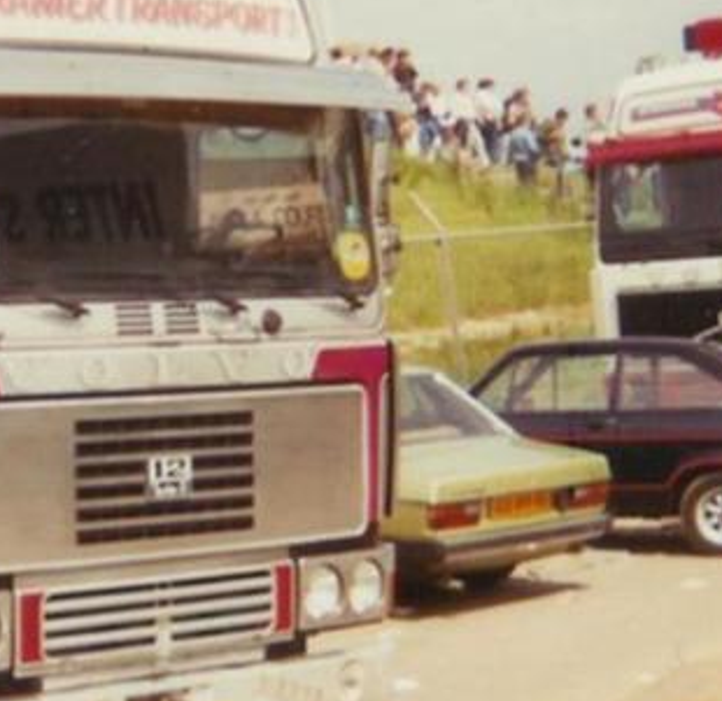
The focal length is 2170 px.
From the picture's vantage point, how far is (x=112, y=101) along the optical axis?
7338mm

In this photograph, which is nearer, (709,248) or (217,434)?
(217,434)

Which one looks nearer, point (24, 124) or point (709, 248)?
point (24, 124)

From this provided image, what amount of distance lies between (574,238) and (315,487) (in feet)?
60.7

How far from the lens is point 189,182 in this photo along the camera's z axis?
7.49m

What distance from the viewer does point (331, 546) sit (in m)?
7.91

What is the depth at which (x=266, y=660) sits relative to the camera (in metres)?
7.77

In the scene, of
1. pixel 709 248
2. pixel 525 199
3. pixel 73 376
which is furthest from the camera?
pixel 525 199

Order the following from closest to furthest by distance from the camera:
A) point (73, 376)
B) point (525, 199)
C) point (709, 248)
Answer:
point (73, 376), point (709, 248), point (525, 199)

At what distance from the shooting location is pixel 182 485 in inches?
292

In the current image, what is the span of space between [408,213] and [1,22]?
78.8 ft

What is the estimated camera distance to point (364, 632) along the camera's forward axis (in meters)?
11.9

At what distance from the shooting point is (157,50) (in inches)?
298

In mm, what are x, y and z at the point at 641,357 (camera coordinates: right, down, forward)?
(1860, 46, 14458)

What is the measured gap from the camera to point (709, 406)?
46.6 ft

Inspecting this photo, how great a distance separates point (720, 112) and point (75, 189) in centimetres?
1001

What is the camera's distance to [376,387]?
7.97 metres

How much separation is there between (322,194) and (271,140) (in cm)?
30

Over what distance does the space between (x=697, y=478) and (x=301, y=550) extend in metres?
6.83

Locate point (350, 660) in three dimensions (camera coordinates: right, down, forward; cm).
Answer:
(-4, 113, 789)

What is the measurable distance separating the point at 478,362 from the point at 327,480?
15265mm

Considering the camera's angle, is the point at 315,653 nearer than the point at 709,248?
Yes

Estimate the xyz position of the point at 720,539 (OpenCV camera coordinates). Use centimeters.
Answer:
(234, 123, 1421)
